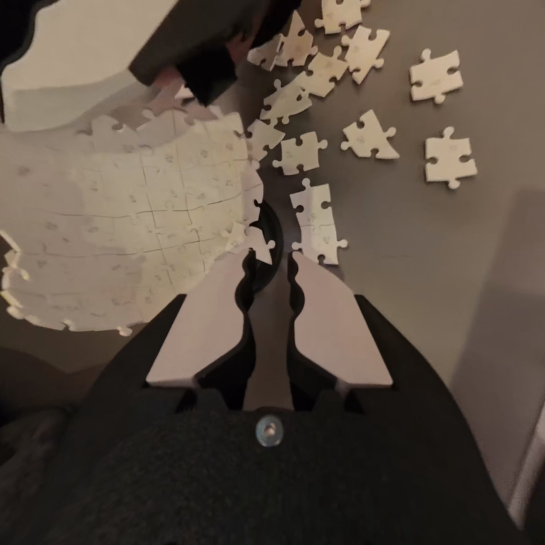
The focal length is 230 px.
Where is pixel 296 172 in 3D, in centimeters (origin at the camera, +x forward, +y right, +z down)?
(17.2, 1.8, -7.5)

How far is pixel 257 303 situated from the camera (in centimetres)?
17.6

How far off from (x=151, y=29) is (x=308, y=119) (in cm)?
12.6

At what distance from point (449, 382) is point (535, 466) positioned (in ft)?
0.181

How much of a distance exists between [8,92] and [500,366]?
0.874 feet

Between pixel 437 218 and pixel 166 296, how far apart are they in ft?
0.631

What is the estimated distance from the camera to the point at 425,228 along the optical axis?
0.154m

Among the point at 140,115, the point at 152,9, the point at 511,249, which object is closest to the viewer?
the point at 152,9

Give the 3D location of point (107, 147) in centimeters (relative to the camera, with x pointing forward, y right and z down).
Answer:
(12.4, -9.0, -6.8)

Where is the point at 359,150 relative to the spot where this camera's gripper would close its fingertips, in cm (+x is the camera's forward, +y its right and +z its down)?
(2.0, 6.3, -7.7)

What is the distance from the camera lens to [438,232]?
0.500 ft

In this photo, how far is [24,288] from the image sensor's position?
9.6 centimetres

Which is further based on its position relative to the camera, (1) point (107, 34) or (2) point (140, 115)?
(2) point (140, 115)

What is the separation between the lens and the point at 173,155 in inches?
5.54

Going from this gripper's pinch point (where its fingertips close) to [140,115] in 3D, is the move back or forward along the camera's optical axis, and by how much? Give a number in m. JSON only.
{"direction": "back", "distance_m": 0.019}

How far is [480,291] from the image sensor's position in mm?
146

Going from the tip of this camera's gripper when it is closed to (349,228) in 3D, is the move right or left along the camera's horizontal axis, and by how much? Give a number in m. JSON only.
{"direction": "right", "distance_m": 0.056}

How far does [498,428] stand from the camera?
0.461ft

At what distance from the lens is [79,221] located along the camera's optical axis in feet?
0.410

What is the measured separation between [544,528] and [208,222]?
255 mm

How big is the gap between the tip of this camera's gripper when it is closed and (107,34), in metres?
0.109

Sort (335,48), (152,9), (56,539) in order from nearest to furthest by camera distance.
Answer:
(56,539) < (152,9) < (335,48)

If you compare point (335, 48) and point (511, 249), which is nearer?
point (511, 249)

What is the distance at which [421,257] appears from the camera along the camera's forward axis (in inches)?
6.07

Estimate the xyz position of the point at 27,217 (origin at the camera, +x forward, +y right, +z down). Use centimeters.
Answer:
(10.3, -11.0, -2.5)

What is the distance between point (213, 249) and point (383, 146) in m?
0.142

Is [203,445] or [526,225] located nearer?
[203,445]
